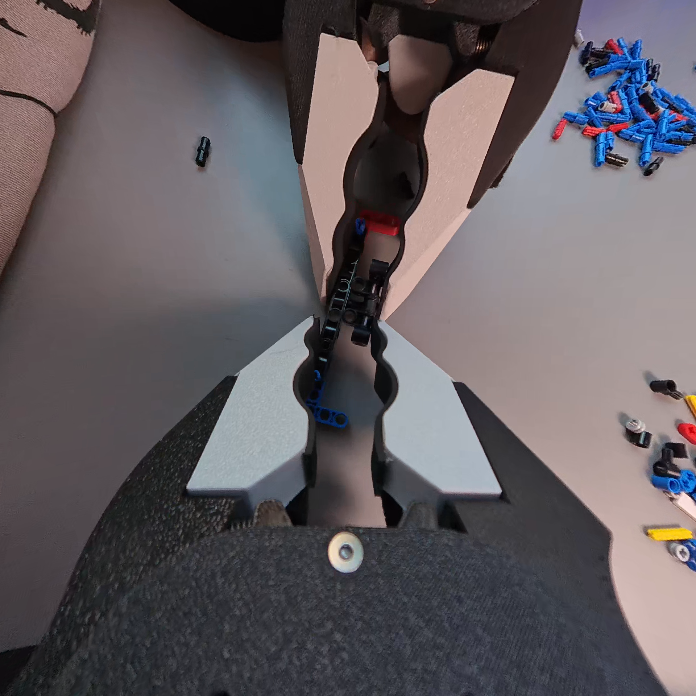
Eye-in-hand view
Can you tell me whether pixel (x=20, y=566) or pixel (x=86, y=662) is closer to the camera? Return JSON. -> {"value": "pixel (x=86, y=662)"}
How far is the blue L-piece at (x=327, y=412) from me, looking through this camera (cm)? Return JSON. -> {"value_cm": 14.9}
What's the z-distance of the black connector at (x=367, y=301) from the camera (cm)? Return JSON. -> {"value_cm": 14.3}
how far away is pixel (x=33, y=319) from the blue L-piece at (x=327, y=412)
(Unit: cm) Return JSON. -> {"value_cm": 15.1}
